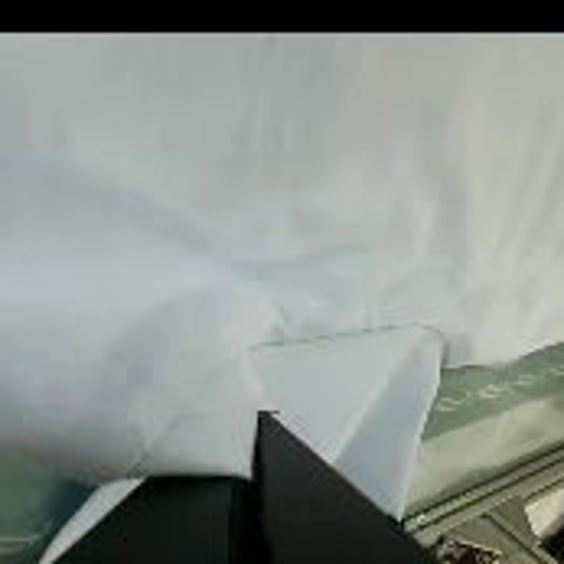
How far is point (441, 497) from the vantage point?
40.1 cm

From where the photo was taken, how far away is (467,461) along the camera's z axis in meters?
0.399

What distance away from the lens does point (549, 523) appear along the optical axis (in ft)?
1.838

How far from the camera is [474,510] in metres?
0.415

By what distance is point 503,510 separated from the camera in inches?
16.77

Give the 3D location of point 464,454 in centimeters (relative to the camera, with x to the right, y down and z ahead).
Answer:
(9.2, 8.7, 39.2)

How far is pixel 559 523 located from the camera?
57.7cm

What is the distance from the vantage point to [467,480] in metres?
0.413

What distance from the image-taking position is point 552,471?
48.0 cm

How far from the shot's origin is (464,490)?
417 millimetres

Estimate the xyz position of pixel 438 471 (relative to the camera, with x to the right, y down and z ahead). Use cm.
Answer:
(7.6, 9.3, 38.1)

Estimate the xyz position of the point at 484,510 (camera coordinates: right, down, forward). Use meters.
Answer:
(0.109, 0.123, 0.418)
